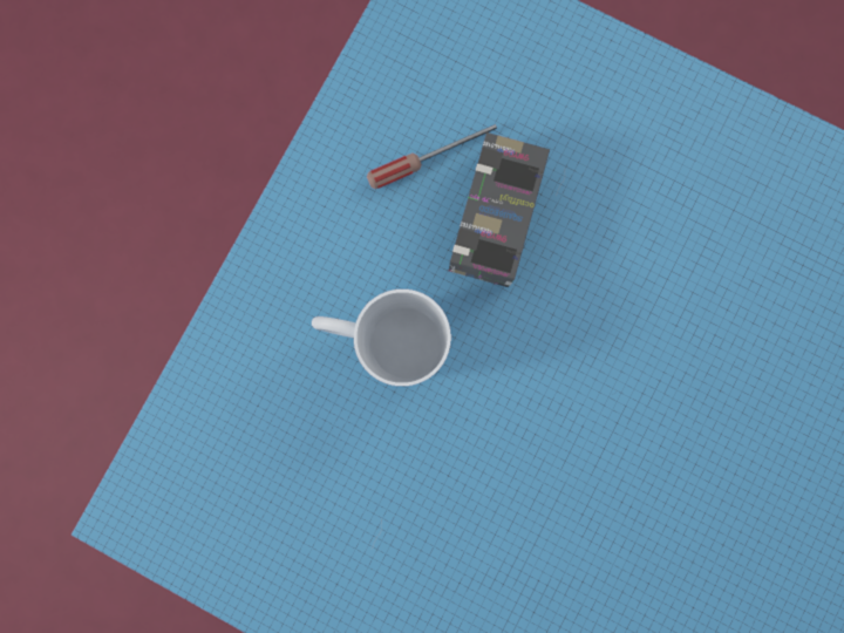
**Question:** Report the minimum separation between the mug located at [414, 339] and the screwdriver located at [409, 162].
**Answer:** Approximately 11 centimeters.

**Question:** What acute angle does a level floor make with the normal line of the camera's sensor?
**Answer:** Approximately 84 deg.

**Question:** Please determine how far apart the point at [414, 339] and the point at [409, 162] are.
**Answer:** Approximately 16 centimeters.

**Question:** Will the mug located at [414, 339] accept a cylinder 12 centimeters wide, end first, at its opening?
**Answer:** No.

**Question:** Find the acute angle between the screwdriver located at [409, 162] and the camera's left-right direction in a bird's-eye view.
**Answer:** Approximately 24 deg.

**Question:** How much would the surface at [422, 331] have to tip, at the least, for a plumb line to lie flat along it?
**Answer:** Approximately 90 deg.

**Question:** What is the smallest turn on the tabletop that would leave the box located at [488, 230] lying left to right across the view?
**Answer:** Approximately 74 deg.

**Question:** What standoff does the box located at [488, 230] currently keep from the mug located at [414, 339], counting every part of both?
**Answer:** Approximately 4 centimeters.

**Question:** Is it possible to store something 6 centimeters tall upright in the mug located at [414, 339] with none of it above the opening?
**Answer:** Yes.

